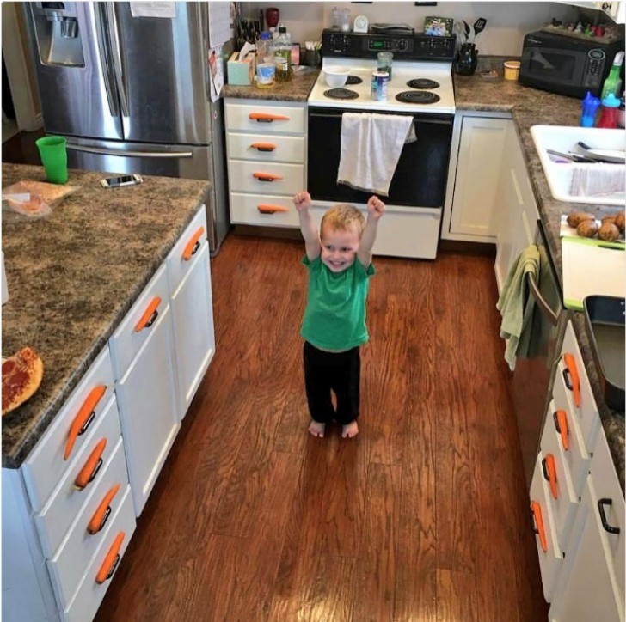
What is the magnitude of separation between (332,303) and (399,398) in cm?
76

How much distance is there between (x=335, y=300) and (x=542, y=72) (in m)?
2.02

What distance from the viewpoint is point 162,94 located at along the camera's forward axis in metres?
3.35

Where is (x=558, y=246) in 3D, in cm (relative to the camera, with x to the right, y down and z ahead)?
(73, -19, 207)

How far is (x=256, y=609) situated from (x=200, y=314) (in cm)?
102

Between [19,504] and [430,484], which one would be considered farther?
[430,484]

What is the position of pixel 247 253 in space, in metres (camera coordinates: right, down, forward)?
(-0.36, -0.31, 3.83)

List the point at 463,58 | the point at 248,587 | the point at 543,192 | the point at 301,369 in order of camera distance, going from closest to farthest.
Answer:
the point at 248,587 → the point at 543,192 → the point at 301,369 → the point at 463,58

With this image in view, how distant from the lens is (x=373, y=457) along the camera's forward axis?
2.50 m

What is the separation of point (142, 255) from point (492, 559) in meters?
1.38

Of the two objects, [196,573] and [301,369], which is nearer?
[196,573]

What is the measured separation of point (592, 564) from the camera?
5.03 ft

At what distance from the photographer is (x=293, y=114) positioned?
349 cm

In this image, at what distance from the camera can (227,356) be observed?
3008 millimetres

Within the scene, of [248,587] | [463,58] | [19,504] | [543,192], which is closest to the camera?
[19,504]

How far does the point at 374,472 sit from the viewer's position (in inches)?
96.3

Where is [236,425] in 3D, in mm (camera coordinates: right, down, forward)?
(-286, 431, 2637)

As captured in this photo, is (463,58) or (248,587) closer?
(248,587)

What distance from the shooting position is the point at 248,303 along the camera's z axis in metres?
3.39

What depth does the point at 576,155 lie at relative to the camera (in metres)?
2.83

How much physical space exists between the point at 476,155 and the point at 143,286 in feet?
7.01

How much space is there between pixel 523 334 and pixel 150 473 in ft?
4.26

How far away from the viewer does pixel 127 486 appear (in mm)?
1951
